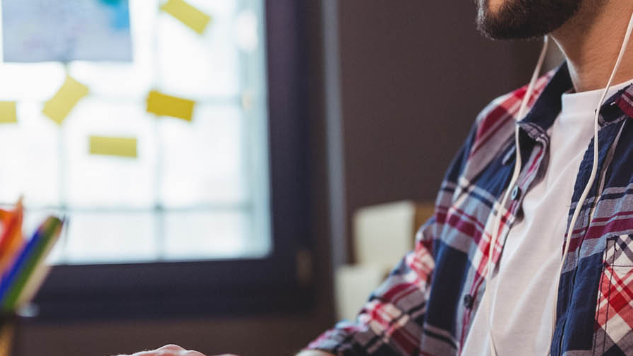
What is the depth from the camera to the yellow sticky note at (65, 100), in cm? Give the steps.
Edges: (79, 81), (49, 118)
Physical size parallel to the image plane ≈ 10.6 cm
Apparent size = √((79 − 49)² + (118 − 81)²) = 48 px
Focal length ≈ 1030 px
Distance from the camera = focal length × physical size ÷ apparent size = 1030 × 10.6 ÷ 48 = 227.5 cm
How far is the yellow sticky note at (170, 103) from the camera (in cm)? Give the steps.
Edges: (145, 99), (193, 112)
Physical size parallel to the image plane ≈ 11.4 cm
Apparent size = √((193 − 145)² + (112 − 99)²) = 50 px
Distance from the camera = focal length × physical size ÷ apparent size = 1030 × 11.4 ÷ 50 = 234.8 cm
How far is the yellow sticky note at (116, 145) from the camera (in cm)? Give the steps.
Edges: (88, 145), (137, 148)
Physical size parallel to the image plane ≈ 11.0 cm
Apparent size = √((137 − 88)² + (148 − 145)²) = 49 px
Distance from the camera = focal length × physical size ÷ apparent size = 1030 × 11.0 ÷ 49 = 231.2 cm
